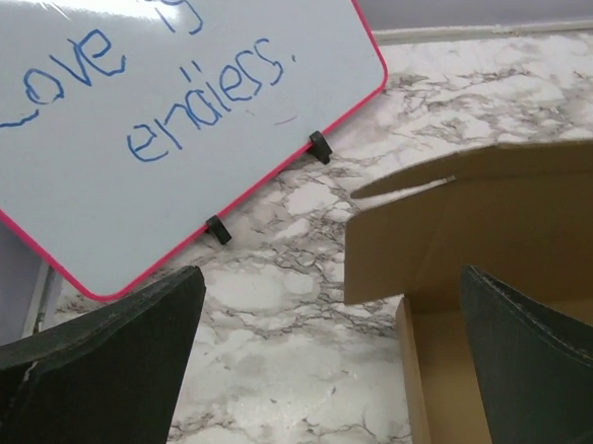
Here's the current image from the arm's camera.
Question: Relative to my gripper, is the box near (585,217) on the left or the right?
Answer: Going by the photo, right.

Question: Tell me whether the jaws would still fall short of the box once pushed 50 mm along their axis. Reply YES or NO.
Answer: YES.

